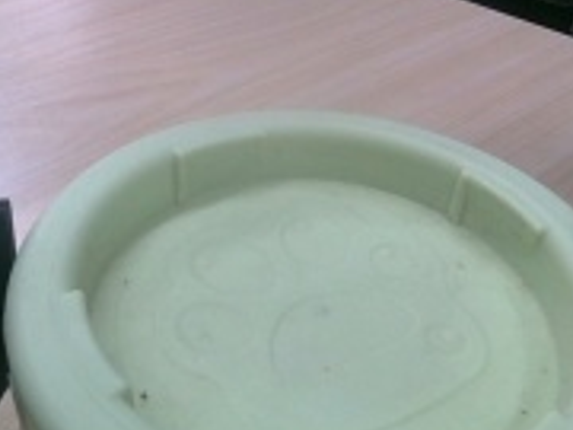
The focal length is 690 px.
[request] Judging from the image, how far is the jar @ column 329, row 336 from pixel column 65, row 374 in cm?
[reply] 3.2
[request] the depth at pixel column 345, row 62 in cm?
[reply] 31.8
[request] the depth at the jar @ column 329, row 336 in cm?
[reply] 8.4
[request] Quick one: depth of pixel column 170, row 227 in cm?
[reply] 9.6
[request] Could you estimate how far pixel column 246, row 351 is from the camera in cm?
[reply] 8.2
